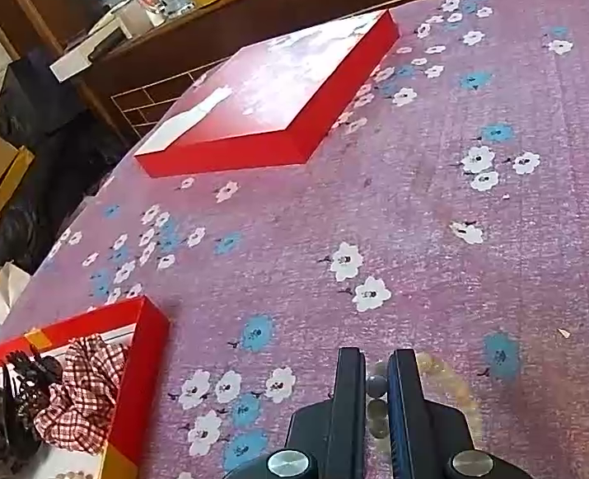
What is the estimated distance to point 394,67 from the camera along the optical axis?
0.483m

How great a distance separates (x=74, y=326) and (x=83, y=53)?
0.974 m

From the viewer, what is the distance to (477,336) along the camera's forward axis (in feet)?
0.742

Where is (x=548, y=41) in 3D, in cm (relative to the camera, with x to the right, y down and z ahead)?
(22.2, -17.9, 38.6)

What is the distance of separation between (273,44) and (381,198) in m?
0.364

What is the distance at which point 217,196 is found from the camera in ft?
1.496

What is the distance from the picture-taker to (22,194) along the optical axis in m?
1.130

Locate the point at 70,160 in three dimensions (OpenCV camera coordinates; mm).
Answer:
(-612, -207, 1265)

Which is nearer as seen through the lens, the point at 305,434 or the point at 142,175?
the point at 305,434

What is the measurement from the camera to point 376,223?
0.322 meters

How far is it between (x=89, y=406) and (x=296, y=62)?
396mm

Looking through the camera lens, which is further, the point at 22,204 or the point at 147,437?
the point at 22,204

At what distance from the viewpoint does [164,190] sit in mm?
529

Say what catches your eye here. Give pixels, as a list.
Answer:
- pale bead bracelet (443, 377)

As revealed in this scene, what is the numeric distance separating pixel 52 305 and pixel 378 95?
385mm

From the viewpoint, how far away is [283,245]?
0.355m

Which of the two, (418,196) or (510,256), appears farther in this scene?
(418,196)

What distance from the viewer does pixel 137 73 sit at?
1.129 m
